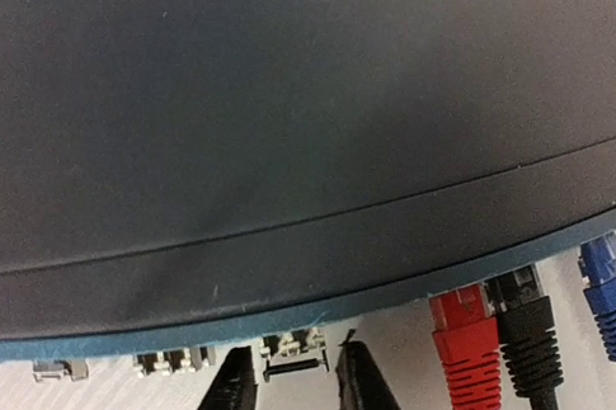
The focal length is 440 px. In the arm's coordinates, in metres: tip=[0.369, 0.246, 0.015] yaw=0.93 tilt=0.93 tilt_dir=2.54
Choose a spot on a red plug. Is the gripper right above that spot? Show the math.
Red plug: at (466, 338)
Spot straight below the gripper: (295, 365)
Gap right in the picture: about 0.038 m
Gap up in the picture: about 0.003 m
Picture right, in the arm's axes = (cos(yaw), sin(yaw)) = (cos(0.93), sin(0.93)) = (0.598, 0.802)
Picture up, in the arm's axes = (-sin(yaw), cos(yaw)) = (-0.802, 0.598)
Move = gap right * picture right + gap up * picture up = 0.038 * (0.598, 0.802) + 0.003 * (-0.802, 0.598) = (0.020, 0.032) m
Target = tip + move = (0.369, 0.246) + (0.020, 0.032) = (0.389, 0.278) m
Distance to move = sqrt(0.020^2 + 0.032^2) = 0.038 m
Lined up (within 0.02 m)? 0.038 >= 0.02, so no
